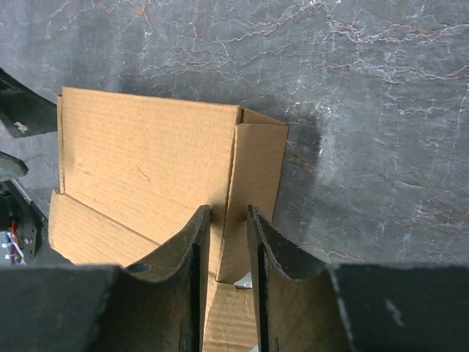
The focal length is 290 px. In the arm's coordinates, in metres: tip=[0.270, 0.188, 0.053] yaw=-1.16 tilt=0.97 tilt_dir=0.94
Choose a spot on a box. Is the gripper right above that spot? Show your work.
Box: at (143, 159)
Spot straight below the gripper: (228, 211)
Gap right in the image ≈ -0.058 m
Gap up in the image ≈ 0.026 m
Image right, in the arm's axes = (cos(yaw), sin(yaw)) = (cos(-1.16), sin(-1.16)) = (0.399, -0.917)
Image up, in the arm's axes = (-sin(yaw), cos(yaw)) = (0.917, 0.399)
Move = gap right · image right + gap up · image up = -0.058 · (0.399, -0.917) + 0.026 · (0.917, 0.399) = (0.001, 0.064) m
New position = tip + move = (0.270, 0.188) + (0.001, 0.064) = (0.271, 0.252) m
Length of the move = √(0.001² + 0.064²) = 0.064 m
Lined up (within 0.02 m)? 0.064 ≥ 0.02, so no
